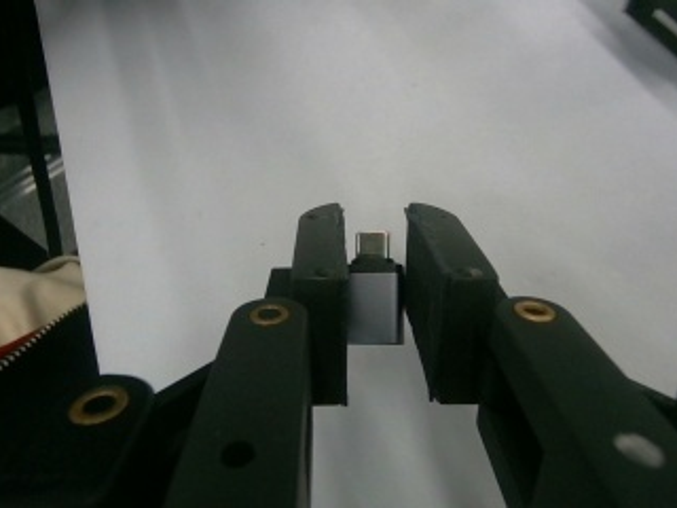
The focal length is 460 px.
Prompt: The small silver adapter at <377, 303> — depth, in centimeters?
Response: Maybe 9.6 cm.

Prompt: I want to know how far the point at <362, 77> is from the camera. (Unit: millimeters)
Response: It's 163 mm away.

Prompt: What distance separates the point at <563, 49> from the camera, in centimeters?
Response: Around 14.2 cm.

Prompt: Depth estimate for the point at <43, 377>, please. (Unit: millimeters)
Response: 184 mm.

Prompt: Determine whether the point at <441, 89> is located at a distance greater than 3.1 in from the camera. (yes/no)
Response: Yes

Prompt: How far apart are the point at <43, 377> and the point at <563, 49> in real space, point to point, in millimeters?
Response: The distance is about 224 mm.

